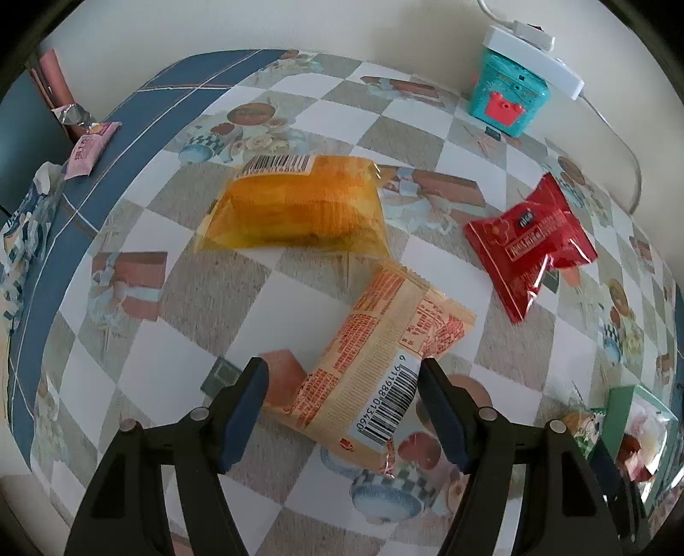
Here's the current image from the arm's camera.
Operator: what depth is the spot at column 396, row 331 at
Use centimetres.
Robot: Approx. 10.4 centimetres
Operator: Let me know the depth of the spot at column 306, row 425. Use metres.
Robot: Approx. 0.092 metres
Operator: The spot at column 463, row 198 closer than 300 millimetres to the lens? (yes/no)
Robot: Yes
